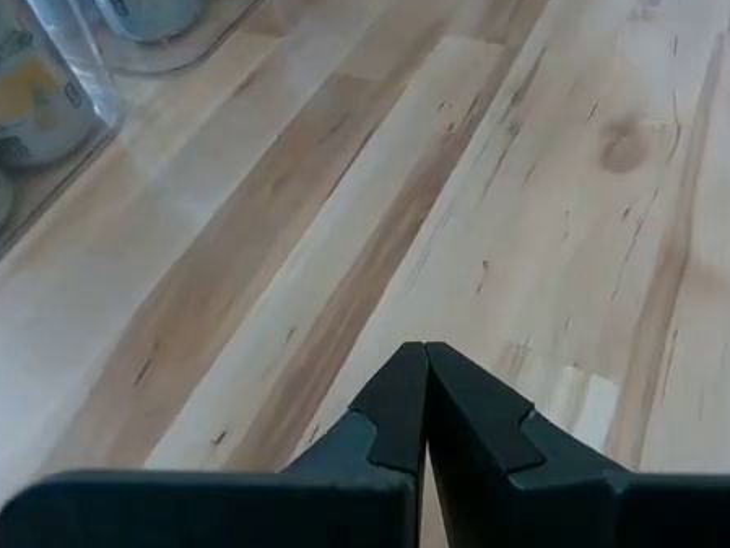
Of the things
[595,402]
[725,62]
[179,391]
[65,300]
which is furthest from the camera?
[725,62]

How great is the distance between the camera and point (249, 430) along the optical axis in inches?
6.94

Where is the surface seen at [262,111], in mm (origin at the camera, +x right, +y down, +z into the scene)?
(-52, -82, 269)

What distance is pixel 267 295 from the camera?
0.206 metres

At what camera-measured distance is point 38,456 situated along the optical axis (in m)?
0.182

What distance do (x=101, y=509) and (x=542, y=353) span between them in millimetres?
162

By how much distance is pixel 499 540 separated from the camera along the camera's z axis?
0.060 m

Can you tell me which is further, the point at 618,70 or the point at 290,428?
the point at 618,70

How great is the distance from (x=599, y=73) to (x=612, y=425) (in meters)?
0.174

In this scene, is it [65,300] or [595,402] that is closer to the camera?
[595,402]

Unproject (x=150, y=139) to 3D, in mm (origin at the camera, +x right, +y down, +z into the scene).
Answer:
(-108, -68, 268)

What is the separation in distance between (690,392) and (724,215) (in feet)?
0.256

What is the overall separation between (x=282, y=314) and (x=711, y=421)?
14.7 centimetres

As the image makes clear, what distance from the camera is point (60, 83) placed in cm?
24.3

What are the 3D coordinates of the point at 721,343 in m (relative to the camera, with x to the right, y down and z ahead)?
(0.119, 0.023, 0.170)

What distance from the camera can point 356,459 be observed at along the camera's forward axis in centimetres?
6.0

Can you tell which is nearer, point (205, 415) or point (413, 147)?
point (205, 415)

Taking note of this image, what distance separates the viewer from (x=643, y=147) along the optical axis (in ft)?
0.728

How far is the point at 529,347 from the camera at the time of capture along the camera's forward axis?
17.9 cm

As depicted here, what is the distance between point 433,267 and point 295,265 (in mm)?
55

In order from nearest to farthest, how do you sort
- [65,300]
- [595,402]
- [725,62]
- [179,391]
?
[595,402] < [179,391] < [65,300] < [725,62]

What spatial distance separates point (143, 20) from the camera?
29.7 cm

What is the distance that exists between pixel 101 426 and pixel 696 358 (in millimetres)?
203
